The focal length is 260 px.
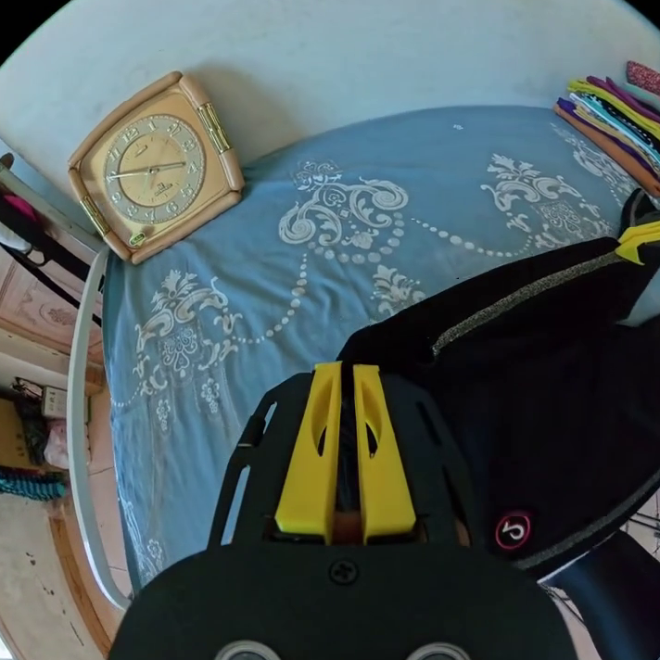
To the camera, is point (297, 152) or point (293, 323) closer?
point (293, 323)

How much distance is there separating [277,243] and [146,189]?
536mm

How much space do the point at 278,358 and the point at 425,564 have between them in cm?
48.2

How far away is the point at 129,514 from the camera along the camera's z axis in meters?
0.444

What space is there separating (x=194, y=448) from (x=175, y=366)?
8.15 inches

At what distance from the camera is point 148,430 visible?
523 millimetres

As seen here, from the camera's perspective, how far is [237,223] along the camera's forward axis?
2.318ft

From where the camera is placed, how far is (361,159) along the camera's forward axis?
2.265ft

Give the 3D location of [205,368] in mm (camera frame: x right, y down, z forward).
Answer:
(-281, 78, 545)

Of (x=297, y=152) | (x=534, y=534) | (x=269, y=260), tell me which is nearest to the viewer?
(x=534, y=534)

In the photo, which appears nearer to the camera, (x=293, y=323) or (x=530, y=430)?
(x=530, y=430)

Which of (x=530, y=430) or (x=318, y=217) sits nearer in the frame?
(x=530, y=430)

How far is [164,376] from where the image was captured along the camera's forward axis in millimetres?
570

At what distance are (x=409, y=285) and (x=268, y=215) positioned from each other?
0.435 m

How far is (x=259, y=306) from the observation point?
566 mm

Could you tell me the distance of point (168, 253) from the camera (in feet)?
2.487

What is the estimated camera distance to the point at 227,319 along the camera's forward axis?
0.580 meters

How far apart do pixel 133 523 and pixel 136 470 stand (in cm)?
14.8

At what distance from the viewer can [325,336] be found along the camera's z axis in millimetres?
499

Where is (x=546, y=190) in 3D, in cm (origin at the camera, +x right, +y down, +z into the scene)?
(58.0, -41.9, 51.9)

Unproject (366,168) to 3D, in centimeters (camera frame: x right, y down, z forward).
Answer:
(9.6, -46.2, 67.1)

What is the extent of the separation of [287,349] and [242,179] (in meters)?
0.568

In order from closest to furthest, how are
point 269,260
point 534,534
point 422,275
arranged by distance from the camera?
point 534,534 < point 422,275 < point 269,260
